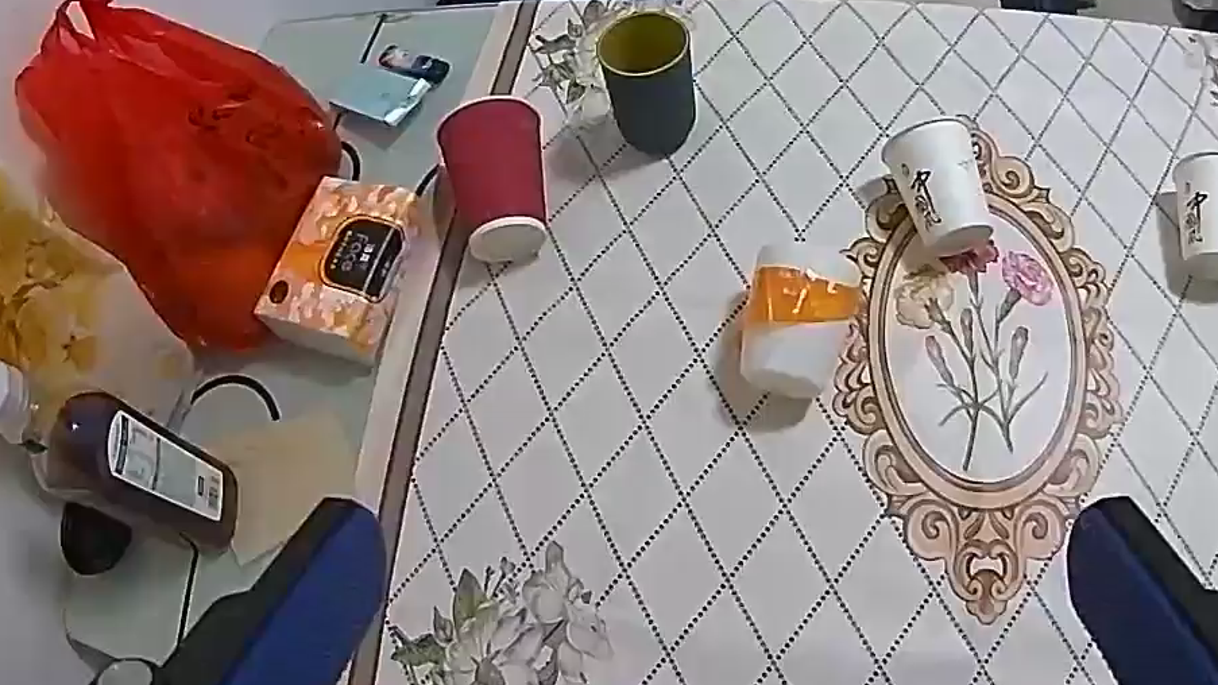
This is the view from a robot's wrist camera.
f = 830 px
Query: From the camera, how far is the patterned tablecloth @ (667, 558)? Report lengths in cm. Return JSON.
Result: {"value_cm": 53.0}
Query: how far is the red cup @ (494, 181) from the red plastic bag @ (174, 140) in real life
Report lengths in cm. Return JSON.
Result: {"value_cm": 27.0}
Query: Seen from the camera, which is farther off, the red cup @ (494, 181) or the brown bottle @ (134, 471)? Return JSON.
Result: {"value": "red cup"}
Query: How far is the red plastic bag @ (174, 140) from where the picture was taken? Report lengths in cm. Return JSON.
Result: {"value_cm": 54.0}
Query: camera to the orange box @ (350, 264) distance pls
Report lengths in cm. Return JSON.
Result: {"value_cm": 60.1}
